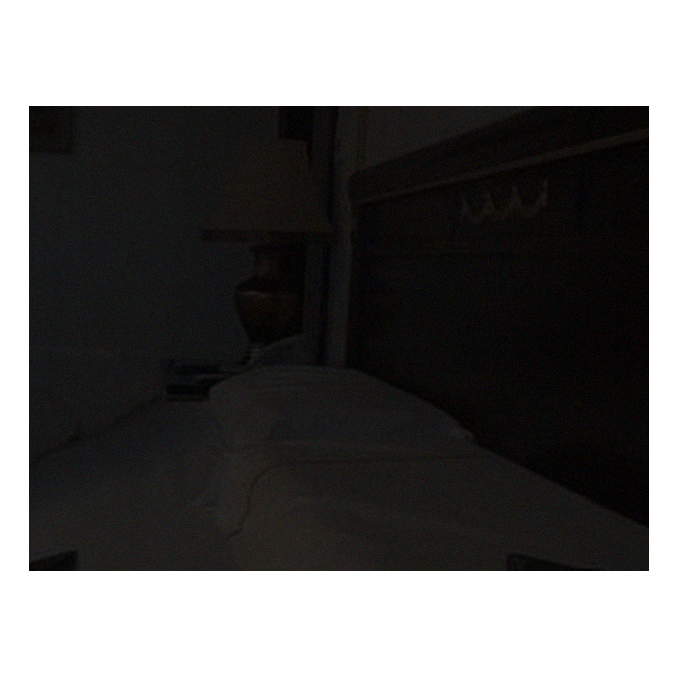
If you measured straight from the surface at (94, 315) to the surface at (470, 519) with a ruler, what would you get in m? 3.26 meters
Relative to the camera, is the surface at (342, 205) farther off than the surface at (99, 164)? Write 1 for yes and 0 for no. 0
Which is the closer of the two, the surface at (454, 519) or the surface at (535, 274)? the surface at (454, 519)
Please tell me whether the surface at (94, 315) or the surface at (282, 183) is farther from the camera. the surface at (94, 315)
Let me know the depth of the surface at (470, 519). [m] 0.92 meters
